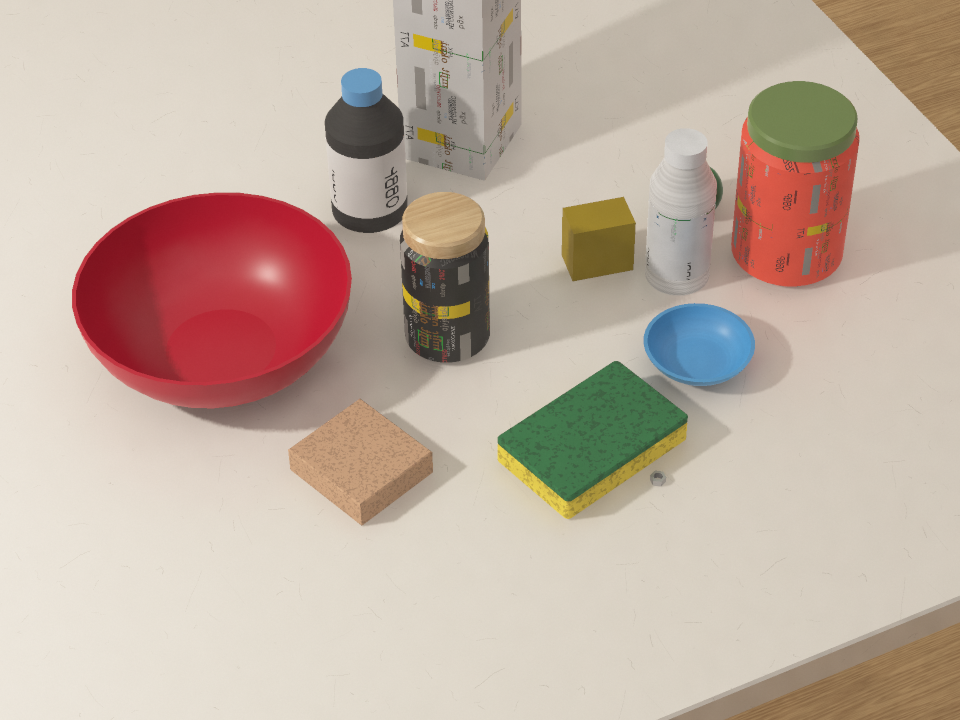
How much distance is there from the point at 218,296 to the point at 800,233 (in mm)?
430

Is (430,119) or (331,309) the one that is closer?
(331,309)

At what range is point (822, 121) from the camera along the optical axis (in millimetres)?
1534

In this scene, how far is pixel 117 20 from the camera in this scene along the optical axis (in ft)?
6.086

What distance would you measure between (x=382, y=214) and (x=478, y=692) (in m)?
0.439

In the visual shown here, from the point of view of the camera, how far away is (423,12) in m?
1.608

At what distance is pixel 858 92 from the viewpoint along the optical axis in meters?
1.773

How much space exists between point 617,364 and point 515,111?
11.49 inches

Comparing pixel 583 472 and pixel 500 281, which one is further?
pixel 500 281

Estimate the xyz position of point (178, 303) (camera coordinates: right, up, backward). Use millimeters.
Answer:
(-223, 42, -1599)

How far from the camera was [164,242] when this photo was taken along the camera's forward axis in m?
1.598

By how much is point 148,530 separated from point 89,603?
2.73 inches

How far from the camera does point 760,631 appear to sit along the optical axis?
139.0 cm

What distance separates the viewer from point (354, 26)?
1.844 meters

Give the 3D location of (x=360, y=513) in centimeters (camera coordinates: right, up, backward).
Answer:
(-8.0, -10.3, -144.6)

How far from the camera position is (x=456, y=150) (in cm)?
169.1

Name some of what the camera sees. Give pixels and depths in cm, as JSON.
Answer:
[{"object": "box", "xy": [360, 461], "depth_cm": 146.7}, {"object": "jar", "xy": [445, 277], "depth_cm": 149.4}]
